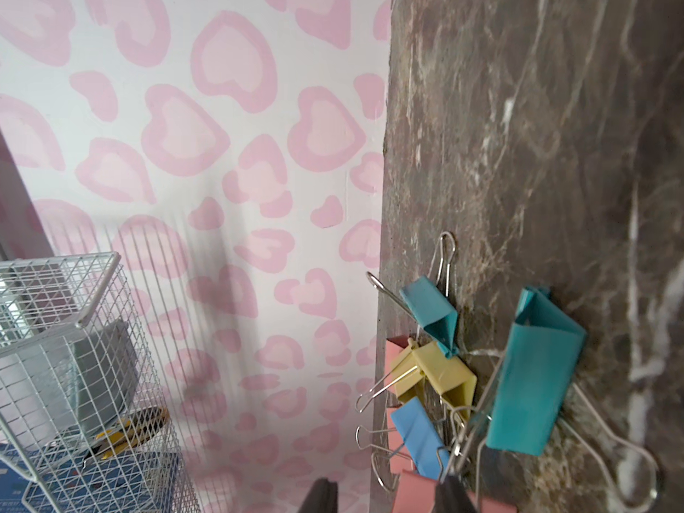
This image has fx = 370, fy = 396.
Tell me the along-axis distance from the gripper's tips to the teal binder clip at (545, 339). Around 2.9 cm
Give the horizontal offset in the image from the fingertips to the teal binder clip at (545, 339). Right: 4.8 cm
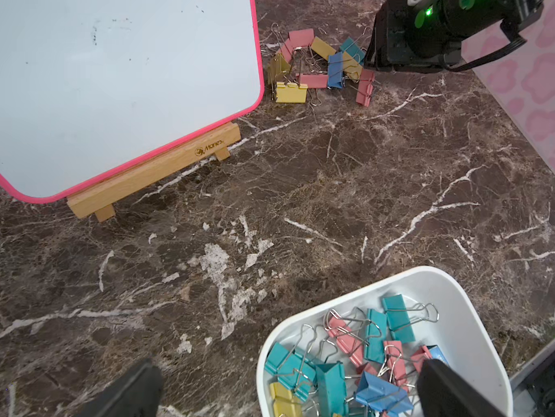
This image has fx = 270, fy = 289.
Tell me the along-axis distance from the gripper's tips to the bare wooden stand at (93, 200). Around 18.3 cm
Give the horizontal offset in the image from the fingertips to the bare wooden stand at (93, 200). Left: 19.1 cm
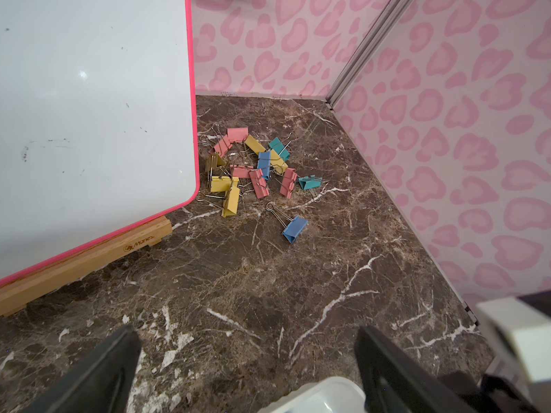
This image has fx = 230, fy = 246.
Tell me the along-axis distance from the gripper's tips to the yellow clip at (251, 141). Around 43.4 cm
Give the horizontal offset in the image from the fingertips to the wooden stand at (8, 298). Left: 21.8 cm
